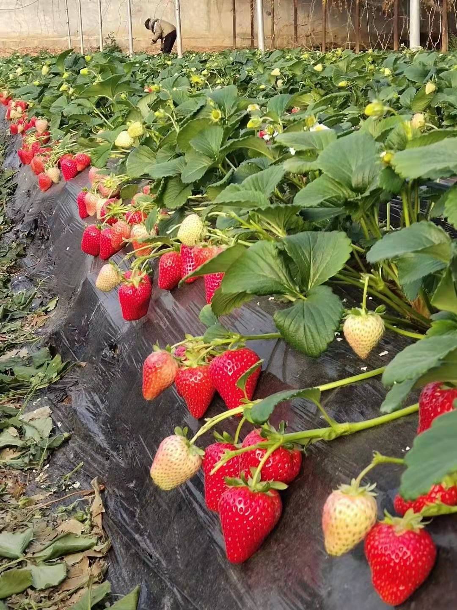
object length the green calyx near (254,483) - 0.041 m
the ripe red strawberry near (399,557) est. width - 0.039 m
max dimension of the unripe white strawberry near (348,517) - 0.043 m
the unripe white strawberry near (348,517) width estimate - 0.030 m
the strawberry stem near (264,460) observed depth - 0.701 m
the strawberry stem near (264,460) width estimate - 0.003 m
